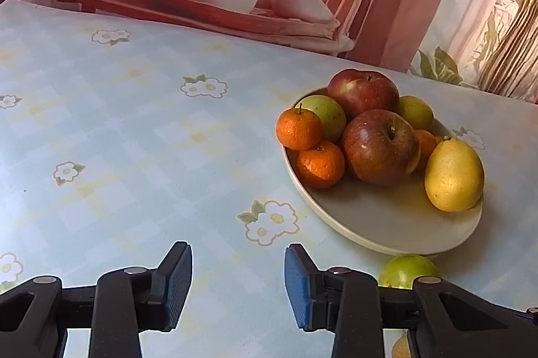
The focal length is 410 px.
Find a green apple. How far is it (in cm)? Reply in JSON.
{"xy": [331, 114], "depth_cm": 33.7}
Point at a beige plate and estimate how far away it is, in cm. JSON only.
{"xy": [389, 220], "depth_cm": 32.2}
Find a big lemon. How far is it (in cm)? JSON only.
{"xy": [453, 173], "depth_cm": 30.9}
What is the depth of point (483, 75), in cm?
63.0
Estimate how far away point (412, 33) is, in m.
0.595
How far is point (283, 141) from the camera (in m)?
0.317
